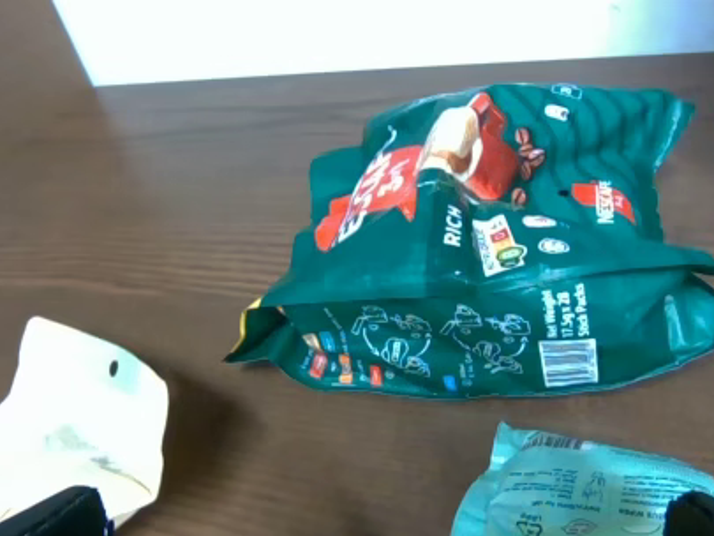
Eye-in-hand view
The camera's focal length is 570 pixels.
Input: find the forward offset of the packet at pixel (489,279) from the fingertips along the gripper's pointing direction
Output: 14.4 centimetres
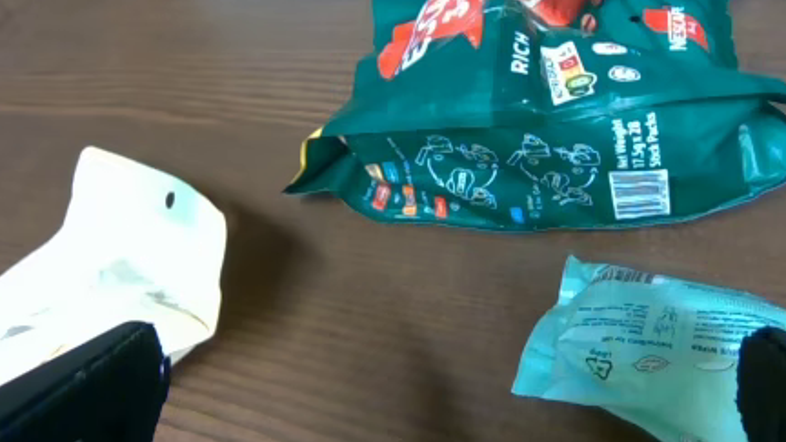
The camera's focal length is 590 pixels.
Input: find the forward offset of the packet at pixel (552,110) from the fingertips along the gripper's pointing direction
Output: 14.4 centimetres
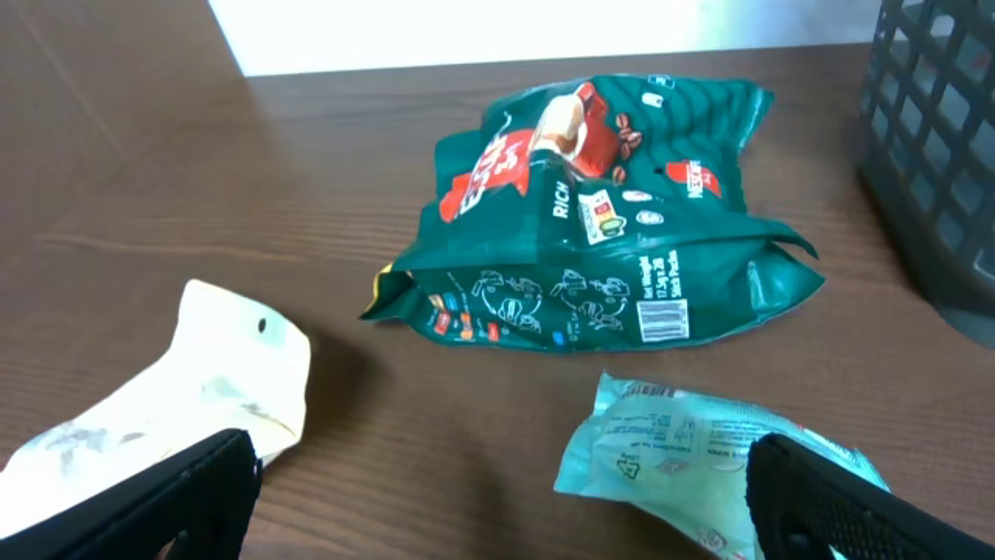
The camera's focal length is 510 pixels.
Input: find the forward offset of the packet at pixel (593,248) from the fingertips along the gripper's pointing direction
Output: 14.4 centimetres
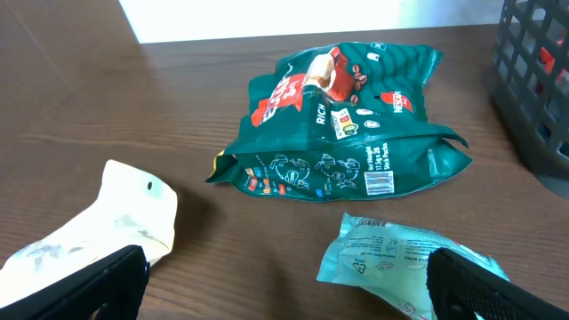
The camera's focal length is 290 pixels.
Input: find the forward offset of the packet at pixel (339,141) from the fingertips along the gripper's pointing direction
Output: 14.4 centimetres
